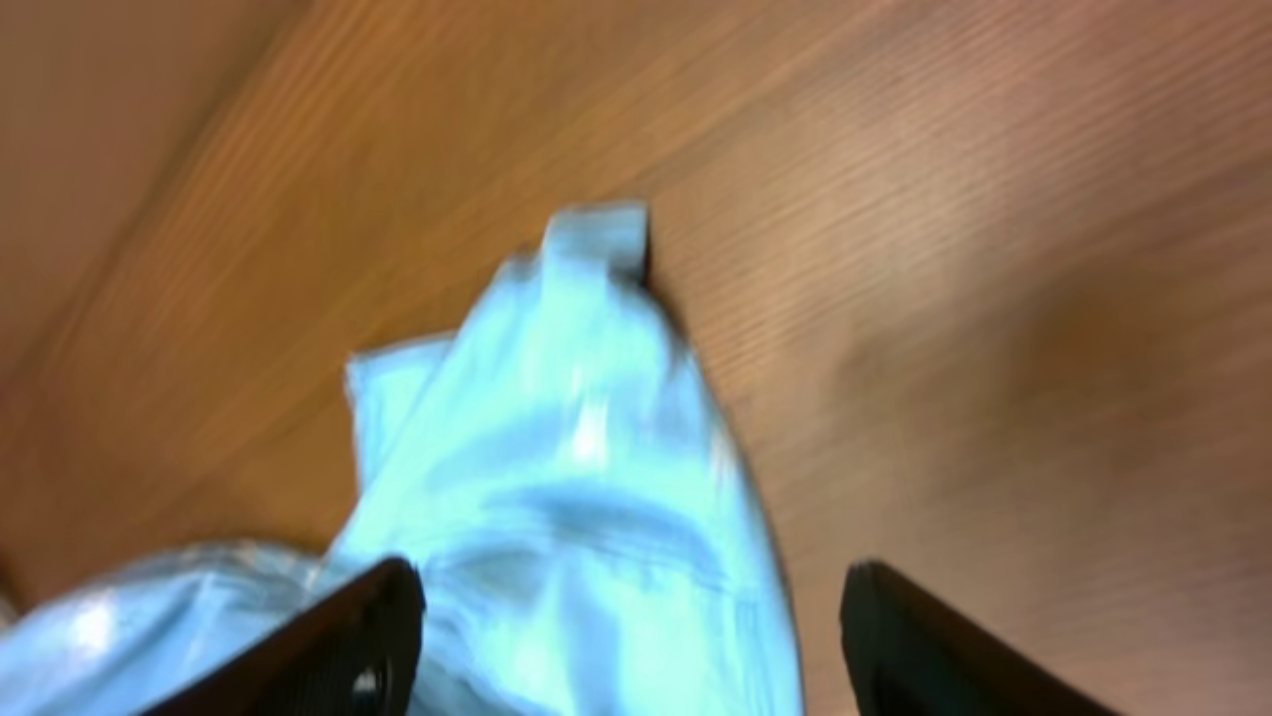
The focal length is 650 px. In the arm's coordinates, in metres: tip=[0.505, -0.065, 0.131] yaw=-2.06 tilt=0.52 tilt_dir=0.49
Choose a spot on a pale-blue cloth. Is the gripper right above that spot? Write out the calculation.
Pale-blue cloth: pixel (559, 494)
Where the gripper would land: (807, 405)
Error right in the image ≈ -0.099 m
Error up in the image ≈ -0.047 m
Image right, in the arm's axes = (cos(yaw), sin(yaw)) = (cos(-2.06), sin(-2.06)) = (-0.470, -0.883)
Image up, in the arm's axes = (-sin(yaw), cos(yaw)) = (0.883, -0.470)
Move = error right × image right + error up × image up = -0.099 × (-0.470, -0.883) + (-0.047) × (0.883, -0.470) = (0.005, 0.110) m
New position = tip + move = (0.505, -0.065) + (0.005, 0.110) = (0.510, 0.045) m
Length of the move = √(0.005² + 0.110²) = 0.110 m
Lined up (within 0.02 m)? 0.110 ≥ 0.02, so no
